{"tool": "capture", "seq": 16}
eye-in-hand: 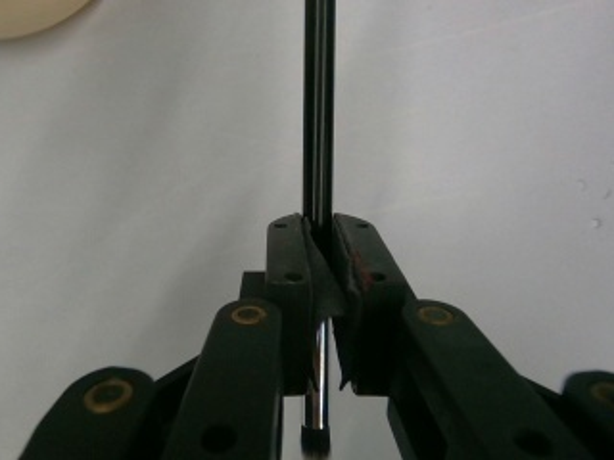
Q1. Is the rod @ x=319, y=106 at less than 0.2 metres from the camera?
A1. Yes.

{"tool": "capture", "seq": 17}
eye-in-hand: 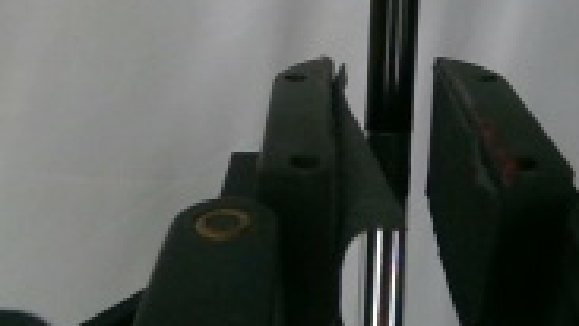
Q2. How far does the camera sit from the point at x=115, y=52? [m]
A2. 0.149

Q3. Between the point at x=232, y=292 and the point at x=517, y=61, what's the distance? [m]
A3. 0.105

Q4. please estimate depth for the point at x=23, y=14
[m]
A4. 0.148

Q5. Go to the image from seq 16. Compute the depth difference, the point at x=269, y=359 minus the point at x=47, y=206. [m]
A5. -0.084

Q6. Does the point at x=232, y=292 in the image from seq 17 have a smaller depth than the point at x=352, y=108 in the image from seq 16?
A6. Yes.

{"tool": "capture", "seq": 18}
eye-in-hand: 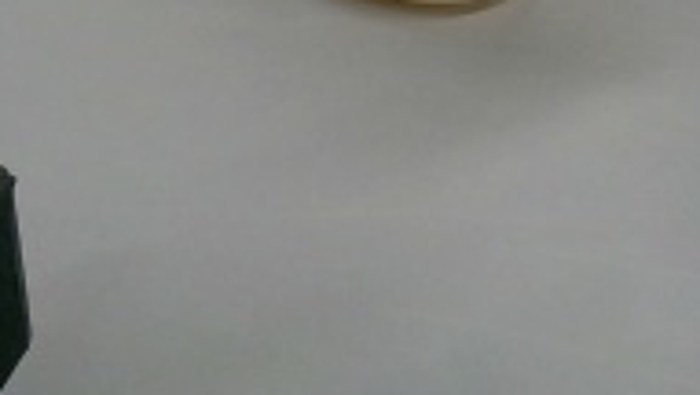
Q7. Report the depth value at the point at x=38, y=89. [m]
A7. 0.171

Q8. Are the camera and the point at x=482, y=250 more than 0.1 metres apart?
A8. Yes.

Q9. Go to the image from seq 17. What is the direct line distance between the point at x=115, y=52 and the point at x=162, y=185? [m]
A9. 0.031

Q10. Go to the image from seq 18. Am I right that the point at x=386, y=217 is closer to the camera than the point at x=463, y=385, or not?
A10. No.

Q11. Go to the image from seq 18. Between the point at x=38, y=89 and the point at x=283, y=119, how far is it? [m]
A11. 0.055

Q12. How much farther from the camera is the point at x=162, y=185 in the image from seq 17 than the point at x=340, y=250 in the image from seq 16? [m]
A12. 0.062

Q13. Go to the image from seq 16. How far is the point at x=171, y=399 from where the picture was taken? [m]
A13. 0.063

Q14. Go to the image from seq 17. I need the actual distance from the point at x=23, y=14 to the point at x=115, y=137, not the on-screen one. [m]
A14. 0.033

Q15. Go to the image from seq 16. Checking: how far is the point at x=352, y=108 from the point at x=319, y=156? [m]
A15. 0.068

